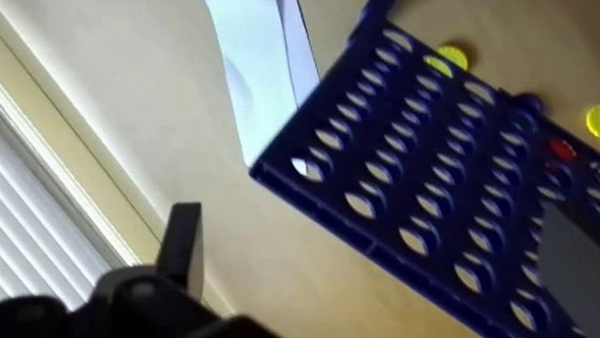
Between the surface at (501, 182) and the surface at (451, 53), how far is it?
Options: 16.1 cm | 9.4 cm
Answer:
16.1 cm
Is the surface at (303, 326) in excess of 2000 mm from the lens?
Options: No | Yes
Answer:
No
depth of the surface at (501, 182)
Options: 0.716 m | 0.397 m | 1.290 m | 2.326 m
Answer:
0.397 m
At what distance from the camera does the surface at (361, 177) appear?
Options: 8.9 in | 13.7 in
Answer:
13.7 in
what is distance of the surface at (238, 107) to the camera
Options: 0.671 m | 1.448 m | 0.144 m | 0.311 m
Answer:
0.671 m
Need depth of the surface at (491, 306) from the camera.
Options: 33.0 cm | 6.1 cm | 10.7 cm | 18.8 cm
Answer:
33.0 cm
